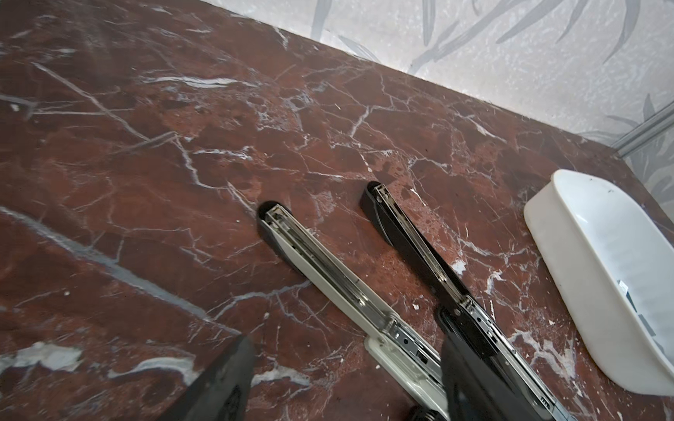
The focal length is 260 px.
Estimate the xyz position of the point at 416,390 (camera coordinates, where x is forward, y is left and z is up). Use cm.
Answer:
(20.6, -6.3, -13.1)

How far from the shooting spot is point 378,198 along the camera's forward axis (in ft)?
0.897

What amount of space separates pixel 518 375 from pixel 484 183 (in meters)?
0.250

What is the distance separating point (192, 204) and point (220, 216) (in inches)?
1.05

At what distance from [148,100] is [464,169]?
1.367 feet

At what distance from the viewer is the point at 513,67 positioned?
0.517 meters

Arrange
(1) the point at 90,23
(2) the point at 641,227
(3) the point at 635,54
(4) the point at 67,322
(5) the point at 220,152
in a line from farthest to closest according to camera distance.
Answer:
(3) the point at 635,54, (2) the point at 641,227, (1) the point at 90,23, (5) the point at 220,152, (4) the point at 67,322

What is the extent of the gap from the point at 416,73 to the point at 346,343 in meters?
0.512

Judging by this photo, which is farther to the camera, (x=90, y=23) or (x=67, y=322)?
(x=90, y=23)

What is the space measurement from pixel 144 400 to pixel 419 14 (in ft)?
1.929

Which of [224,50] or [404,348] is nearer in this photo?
[404,348]

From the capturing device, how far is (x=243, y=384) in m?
0.090

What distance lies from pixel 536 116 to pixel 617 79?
0.155 meters

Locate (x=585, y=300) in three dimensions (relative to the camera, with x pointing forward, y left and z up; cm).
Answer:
(27.9, -27.2, -9.2)

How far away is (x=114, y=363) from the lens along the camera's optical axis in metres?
0.175

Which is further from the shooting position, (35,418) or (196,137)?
(196,137)

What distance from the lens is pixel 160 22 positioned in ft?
1.180

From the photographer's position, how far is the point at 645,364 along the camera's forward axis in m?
0.233

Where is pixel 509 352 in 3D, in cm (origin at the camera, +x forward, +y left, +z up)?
(22.5, -15.0, -11.5)

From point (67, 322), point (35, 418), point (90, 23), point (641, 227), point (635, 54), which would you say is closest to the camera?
point (35, 418)

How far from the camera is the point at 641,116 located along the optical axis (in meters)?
0.592

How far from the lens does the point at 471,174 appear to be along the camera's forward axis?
0.389 metres

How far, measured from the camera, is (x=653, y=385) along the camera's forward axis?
0.237 metres
